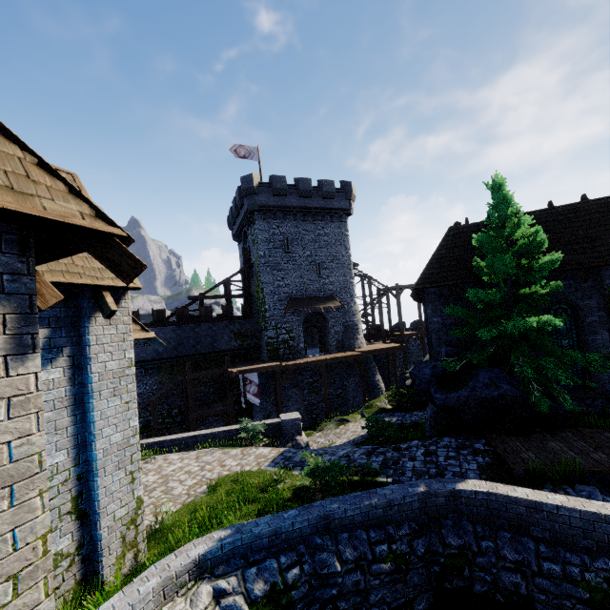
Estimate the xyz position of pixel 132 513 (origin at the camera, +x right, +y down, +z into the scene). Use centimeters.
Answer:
(-363, 440, 644)

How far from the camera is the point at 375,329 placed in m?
37.0

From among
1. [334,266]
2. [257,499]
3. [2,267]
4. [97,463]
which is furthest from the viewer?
[334,266]

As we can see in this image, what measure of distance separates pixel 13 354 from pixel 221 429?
13558 millimetres

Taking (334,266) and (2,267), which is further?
(334,266)

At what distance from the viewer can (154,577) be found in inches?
209

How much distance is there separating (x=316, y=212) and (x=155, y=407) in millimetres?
22121

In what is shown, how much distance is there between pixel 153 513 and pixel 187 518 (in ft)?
3.67

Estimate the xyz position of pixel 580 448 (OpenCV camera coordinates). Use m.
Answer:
(8.52, 4.43, 9.42)

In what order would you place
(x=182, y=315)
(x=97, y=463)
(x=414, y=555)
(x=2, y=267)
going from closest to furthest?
(x=2, y=267) → (x=97, y=463) → (x=414, y=555) → (x=182, y=315)

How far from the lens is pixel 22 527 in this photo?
269 cm

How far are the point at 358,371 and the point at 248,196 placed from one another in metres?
19.6

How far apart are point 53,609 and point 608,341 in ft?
59.0

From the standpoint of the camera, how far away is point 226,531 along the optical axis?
20.7 ft

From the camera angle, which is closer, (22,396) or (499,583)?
(22,396)

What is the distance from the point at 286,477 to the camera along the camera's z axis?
958 centimetres

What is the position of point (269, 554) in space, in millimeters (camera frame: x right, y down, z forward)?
(-725, 5053, 6184)

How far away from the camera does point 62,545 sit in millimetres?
5434

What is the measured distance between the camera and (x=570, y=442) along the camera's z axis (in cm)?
987

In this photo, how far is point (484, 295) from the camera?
11.2m

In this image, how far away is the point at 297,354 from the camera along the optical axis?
2855 cm

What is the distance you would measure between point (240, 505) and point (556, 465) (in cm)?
858
